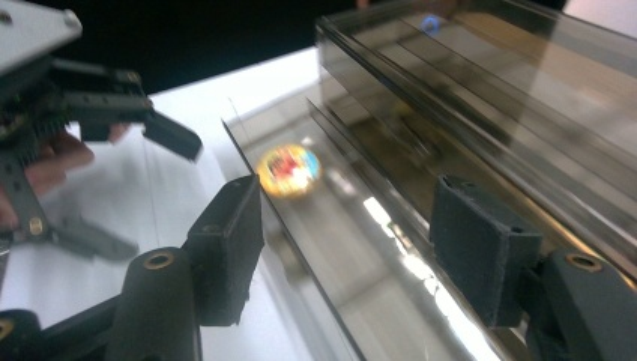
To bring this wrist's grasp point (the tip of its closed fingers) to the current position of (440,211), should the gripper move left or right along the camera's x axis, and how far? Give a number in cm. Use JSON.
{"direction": "right", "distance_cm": 2.7}

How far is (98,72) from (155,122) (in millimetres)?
45

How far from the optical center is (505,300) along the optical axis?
7.2 cm

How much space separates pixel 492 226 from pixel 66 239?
0.626 ft

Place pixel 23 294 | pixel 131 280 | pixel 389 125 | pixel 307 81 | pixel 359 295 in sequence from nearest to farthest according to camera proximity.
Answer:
pixel 131 280, pixel 389 125, pixel 359 295, pixel 23 294, pixel 307 81

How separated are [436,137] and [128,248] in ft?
0.545

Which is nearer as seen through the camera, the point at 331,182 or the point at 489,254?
the point at 489,254

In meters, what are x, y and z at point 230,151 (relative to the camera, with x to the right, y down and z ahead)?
(-0.079, -0.026, 0.295)

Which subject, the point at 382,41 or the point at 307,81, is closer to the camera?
the point at 382,41

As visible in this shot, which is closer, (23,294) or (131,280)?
(131,280)

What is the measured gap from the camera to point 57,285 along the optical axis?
221mm

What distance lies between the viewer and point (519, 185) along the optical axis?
0.359 feet

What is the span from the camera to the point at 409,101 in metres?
0.156

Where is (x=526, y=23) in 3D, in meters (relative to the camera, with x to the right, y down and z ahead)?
(0.140, -0.105, 0.217)

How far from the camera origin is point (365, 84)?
7.39 inches

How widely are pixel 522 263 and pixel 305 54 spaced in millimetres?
371

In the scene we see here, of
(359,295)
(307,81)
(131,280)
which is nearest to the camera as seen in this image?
(131,280)

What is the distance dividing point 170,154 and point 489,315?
11.35 inches

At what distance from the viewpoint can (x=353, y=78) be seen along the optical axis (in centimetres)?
19.8

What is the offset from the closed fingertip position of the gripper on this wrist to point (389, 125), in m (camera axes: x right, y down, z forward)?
(0.028, -0.034, 0.055)

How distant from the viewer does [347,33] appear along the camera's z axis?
22.2cm

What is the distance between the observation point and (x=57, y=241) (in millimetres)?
165

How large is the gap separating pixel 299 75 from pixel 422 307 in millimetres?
273

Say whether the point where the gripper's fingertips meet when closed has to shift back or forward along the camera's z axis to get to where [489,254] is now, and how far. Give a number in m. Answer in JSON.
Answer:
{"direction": "back", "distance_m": 0.038}

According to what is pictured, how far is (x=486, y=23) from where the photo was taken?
23.2 centimetres

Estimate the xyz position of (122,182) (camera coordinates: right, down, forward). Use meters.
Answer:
(-0.168, 0.002, 0.279)

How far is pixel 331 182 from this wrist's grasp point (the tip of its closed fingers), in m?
0.137
